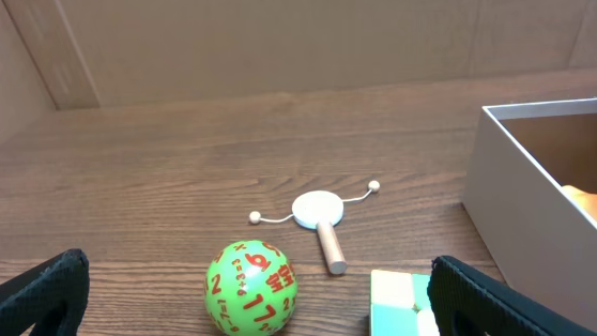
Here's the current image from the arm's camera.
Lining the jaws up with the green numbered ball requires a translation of 1 cm left and 10 cm down.
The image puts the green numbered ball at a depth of 22 cm.
